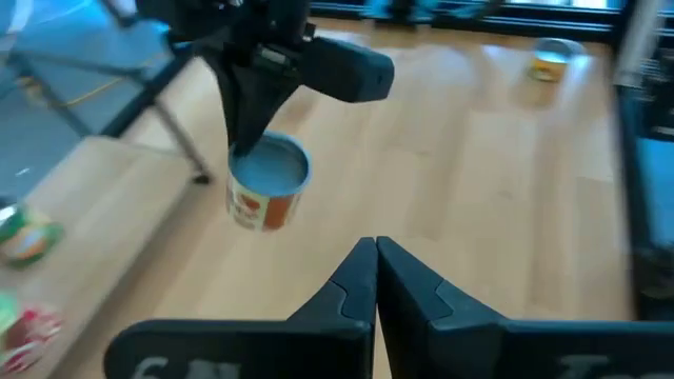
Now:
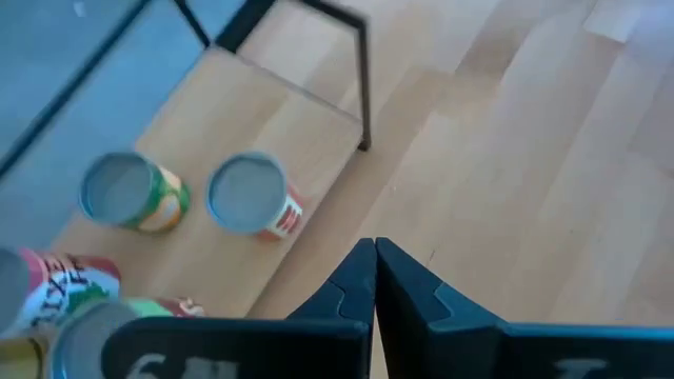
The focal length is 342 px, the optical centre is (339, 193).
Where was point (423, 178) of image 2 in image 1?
hidden
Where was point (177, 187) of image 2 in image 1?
[41, 221]
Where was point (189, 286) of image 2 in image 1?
[43, 300]
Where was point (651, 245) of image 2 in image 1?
[411, 202]
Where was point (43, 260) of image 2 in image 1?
out of view
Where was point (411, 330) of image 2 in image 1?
on the gripper
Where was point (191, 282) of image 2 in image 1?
[46, 296]
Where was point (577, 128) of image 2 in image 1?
[355, 142]
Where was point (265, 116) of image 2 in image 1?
[123, 170]
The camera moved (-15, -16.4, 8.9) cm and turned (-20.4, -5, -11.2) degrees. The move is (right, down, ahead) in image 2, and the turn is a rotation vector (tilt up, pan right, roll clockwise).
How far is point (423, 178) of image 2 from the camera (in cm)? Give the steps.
Same point in image 1: hidden, so can't triangulate
Depth by eye ≈ 34.9 cm
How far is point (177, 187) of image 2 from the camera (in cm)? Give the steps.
Same point in image 1: (41, 221)
Lens distortion: small
With the camera's turn undone = (41, 221) rotated by (20.4, 5, 11.2) degrees = (85, 43)
Parallax in y = 43 - 187 = -144 px
Pixels from centre = 43 - 193 = -150 px
Depth = (focal length * move down - pixels from centre * move ahead) / parallax = (342 * (-16.4) - (-150) * 8.9) / (-144) = (-5608.8 - (-1335)) / (-144) = -4273.8 / (-144) = 29.7 cm
